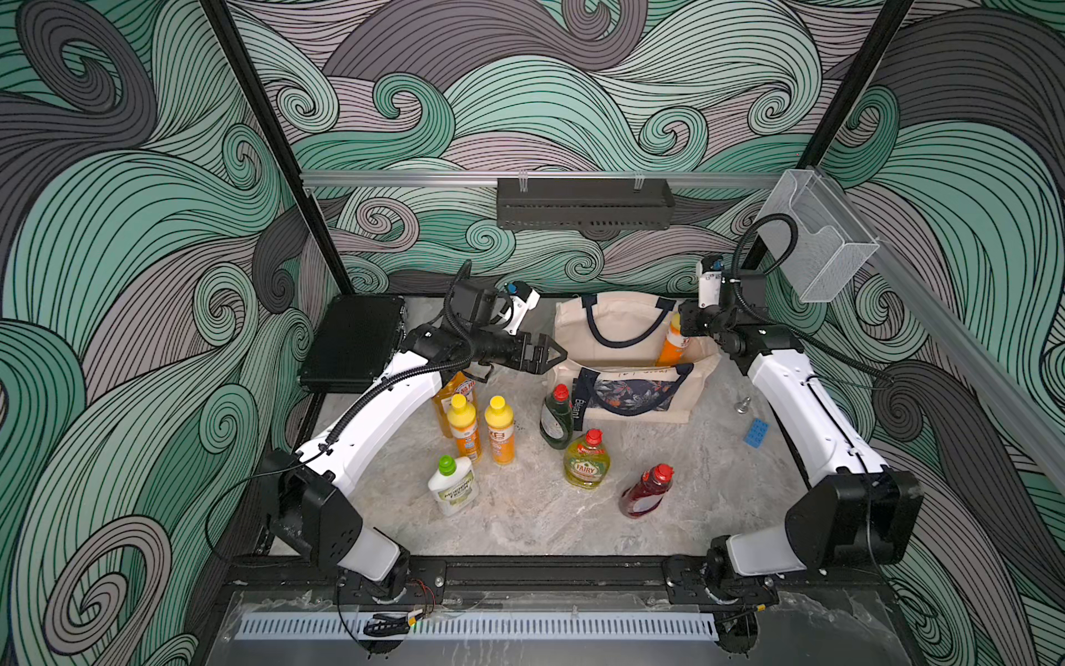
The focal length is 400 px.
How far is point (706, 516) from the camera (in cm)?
82.8
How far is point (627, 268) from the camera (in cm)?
121.0
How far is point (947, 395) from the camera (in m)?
0.65
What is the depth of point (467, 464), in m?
0.75
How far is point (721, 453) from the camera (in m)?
0.92
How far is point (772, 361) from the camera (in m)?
0.54
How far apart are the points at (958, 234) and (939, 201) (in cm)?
6.6
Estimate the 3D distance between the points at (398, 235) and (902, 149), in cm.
111.0
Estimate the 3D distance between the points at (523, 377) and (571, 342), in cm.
16.4
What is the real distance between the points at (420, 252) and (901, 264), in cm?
106.8
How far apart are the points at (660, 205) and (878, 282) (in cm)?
45.2
